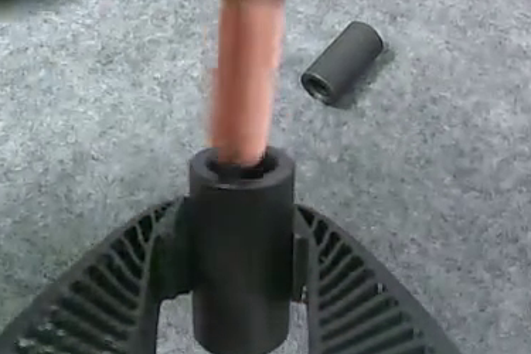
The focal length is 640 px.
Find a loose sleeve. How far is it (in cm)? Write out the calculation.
Pixel: (344, 61)
Endpoints: (314, 99), (375, 30)
Size in pixels = √((375 − 314)² + (99 − 30)²) = 92 px
Actual size ≈ 3.8 cm
Distance = focal length × actual size / size in pixels = 640 × 3.8 / 92 = 26.4 cm
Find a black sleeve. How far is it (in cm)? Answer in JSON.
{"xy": [238, 269], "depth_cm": 11.0}
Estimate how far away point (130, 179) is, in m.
0.250
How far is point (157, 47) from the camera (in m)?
0.282
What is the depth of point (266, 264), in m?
0.112
